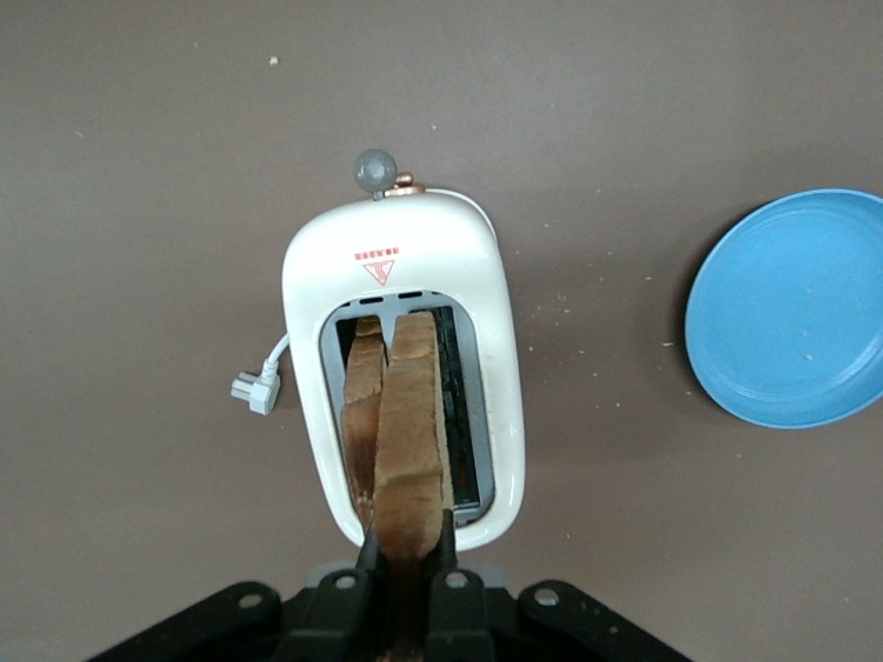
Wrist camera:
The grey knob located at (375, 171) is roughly 2.4 cm across.
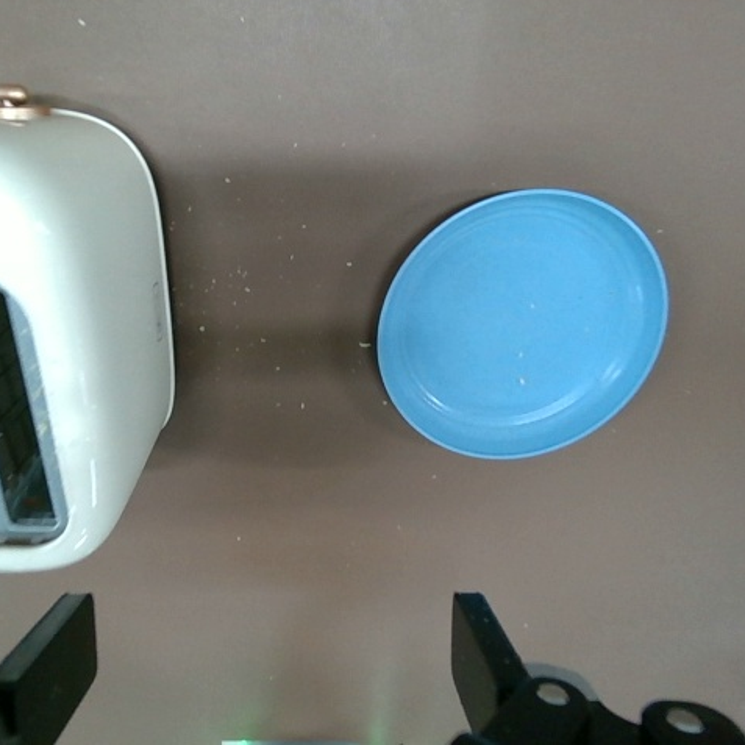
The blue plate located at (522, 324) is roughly 19.7 cm across.
